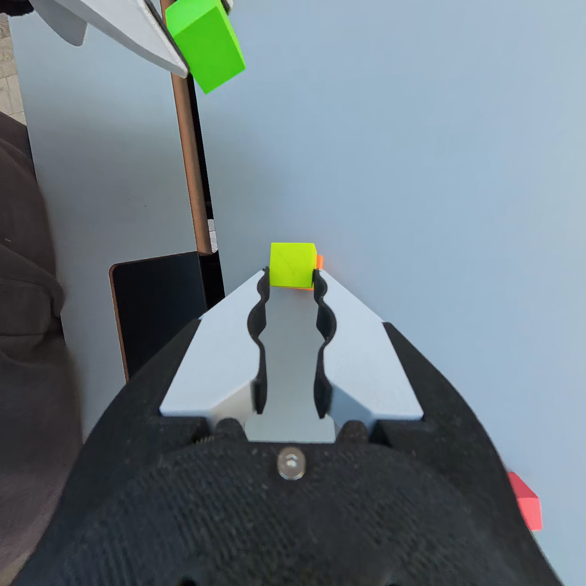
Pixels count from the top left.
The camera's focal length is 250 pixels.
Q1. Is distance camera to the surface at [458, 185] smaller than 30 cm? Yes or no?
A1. yes

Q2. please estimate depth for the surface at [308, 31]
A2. 20.7 cm

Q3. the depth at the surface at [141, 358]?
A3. 24.4 cm

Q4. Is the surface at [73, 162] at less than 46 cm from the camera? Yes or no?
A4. yes

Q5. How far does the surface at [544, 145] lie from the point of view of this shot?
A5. 19.1 cm

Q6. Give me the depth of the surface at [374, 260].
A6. 21.2 cm

